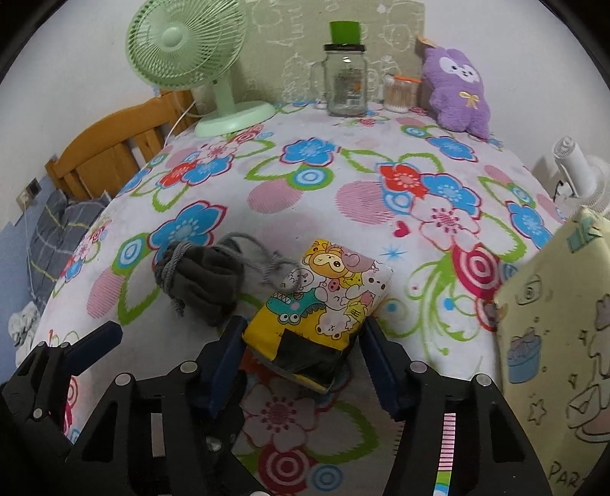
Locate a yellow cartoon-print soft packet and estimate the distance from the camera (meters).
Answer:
(324,298), 0.112 meters

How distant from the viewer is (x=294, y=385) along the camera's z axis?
0.11 meters

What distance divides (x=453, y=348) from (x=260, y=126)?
41.1 centimetres

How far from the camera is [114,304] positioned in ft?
0.52

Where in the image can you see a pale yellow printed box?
(553, 343)

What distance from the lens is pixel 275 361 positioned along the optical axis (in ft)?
0.31

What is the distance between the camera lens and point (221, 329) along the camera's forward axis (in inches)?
5.46

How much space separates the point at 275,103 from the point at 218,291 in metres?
0.52

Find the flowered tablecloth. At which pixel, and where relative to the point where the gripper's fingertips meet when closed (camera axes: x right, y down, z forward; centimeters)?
[343, 172], offset (4.1, -13.0, 10.3)

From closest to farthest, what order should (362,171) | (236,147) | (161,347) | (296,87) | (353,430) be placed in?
(353,430) → (161,347) → (362,171) → (236,147) → (296,87)

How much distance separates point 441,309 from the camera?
0.13 metres

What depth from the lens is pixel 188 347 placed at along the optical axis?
0.434ft

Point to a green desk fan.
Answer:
[191,50]

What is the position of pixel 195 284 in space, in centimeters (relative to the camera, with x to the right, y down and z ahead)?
(-6.2, 1.3, 12.5)

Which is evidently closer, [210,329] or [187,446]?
[187,446]

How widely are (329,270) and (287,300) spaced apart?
0.03m

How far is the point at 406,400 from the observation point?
6.2 cm

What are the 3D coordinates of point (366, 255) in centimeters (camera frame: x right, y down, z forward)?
(4.5, -0.4, 16.3)

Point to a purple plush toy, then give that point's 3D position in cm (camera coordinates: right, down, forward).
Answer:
(458,88), at (28.0, -31.4, 26.6)

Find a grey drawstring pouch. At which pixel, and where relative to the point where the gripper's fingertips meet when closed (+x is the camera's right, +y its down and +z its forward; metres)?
(206, 282), offset (-0.055, -0.025, -0.005)

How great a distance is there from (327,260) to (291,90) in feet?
1.65

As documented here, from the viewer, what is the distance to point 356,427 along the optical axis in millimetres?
96

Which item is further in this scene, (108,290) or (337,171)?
(337,171)
